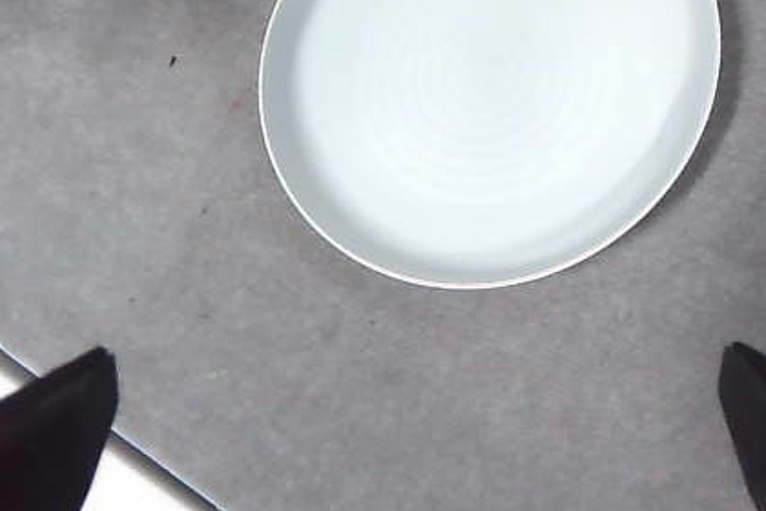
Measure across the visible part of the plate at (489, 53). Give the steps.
Real span ≈ 18.6 cm
Edge pixels: (261, 67), (717, 67)
Apparent span = 717 - 261 = 456 px
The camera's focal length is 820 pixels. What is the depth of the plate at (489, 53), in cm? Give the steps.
Depth = focal length * real span / apparent span = 820 * 18.6 / 456 = 33.4 cm
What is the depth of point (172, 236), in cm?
36.5
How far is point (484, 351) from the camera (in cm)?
31.2
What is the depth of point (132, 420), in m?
0.348
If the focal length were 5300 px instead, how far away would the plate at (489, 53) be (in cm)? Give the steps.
Depth = focal length * real span / apparent span = 5300 * 18.6 / 456 = 216.2 cm
